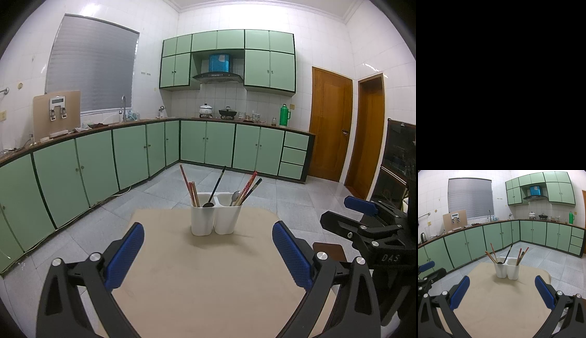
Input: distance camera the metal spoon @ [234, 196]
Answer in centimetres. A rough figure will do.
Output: 49 cm or so.
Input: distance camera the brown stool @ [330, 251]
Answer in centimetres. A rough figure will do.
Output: 67 cm or so.
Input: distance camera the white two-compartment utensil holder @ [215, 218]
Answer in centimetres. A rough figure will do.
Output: 47 cm or so.
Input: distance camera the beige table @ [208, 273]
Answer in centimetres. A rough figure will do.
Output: 35 cm or so.
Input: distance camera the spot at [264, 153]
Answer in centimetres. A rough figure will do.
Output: 223 cm or so.
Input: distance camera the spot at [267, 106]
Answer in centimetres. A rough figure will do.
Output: 242 cm or so.
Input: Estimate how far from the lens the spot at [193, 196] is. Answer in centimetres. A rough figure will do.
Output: 39 cm from the camera.
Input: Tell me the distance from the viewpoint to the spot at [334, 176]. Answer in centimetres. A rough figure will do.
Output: The spot at [334, 176] sits about 234 cm away.
